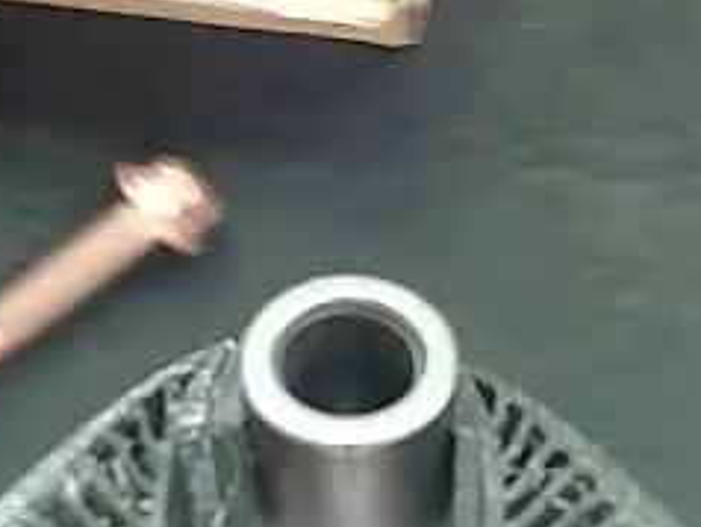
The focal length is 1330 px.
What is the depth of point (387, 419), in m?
0.116
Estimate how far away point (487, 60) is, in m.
0.276
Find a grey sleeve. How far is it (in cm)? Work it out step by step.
Pixel: (346, 519)
Endpoints: (257, 466), (452, 466)
Apparent size = 452 - 257 = 195 px
Physical size ~ 1.8 cm
Distance from the camera = focal length * physical size / apparent size = 1330 * 1.8 / 195 = 12.3 cm
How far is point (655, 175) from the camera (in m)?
0.271
